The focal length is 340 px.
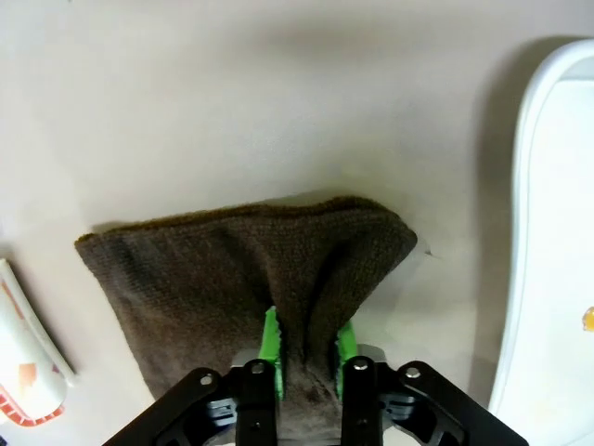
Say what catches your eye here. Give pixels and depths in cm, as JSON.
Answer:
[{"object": "cloth", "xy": [214, 269], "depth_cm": 14.1}]

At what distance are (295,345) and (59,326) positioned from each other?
6.81 inches

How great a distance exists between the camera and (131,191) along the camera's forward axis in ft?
0.471

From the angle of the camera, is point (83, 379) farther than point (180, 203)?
Yes

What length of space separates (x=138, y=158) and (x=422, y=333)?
16.0cm

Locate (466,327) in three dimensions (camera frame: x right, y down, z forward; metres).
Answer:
(0.088, 0.050, 0.154)

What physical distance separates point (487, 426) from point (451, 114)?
109 mm

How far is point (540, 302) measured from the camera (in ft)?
0.468

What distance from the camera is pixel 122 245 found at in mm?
148

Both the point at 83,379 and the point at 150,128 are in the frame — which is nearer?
the point at 150,128

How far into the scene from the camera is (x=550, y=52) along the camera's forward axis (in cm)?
9.9

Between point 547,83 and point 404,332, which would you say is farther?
point 404,332

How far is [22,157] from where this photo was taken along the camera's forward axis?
0.142 m

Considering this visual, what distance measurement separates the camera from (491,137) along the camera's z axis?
4.66 inches

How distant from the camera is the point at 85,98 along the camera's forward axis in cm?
12.8

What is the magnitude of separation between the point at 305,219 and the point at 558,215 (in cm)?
12.0

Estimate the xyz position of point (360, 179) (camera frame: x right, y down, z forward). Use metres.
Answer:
(0.026, -0.020, 0.131)

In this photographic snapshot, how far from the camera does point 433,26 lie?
0.344ft
